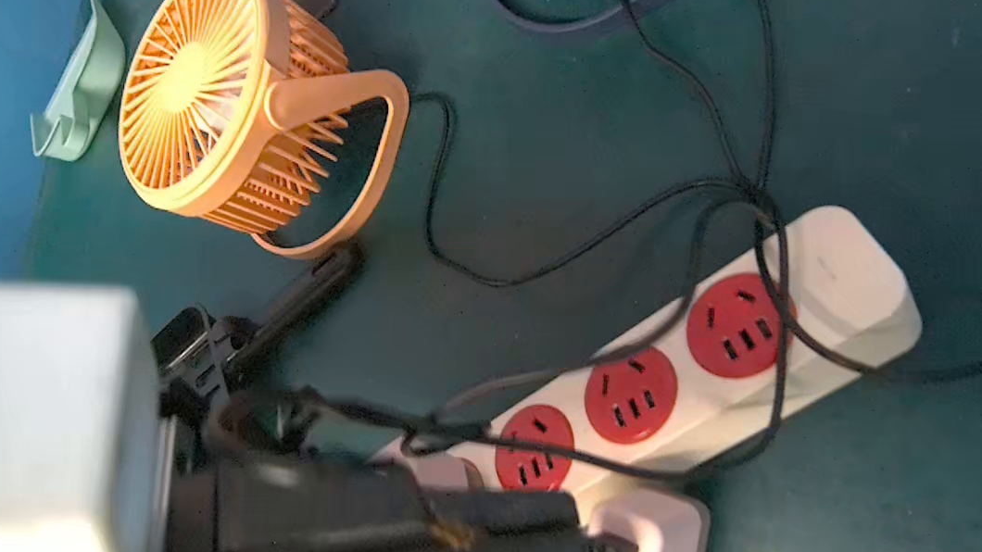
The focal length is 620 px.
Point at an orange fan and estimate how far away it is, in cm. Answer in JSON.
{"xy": [245, 92], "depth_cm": 31.0}
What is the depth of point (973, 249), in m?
0.21
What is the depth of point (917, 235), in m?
0.22
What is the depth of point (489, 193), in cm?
32.8
